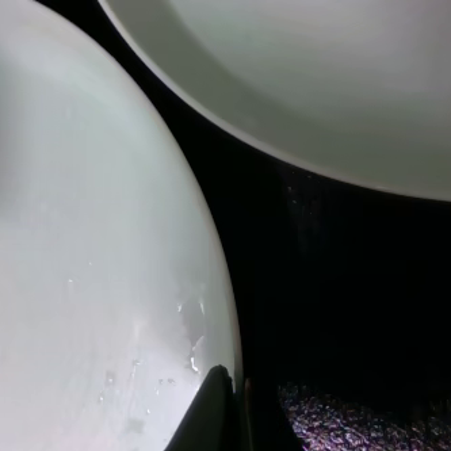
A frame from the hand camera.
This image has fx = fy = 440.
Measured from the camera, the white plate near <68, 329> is 124 mm away.
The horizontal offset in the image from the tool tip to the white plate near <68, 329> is 46 mm to the left.
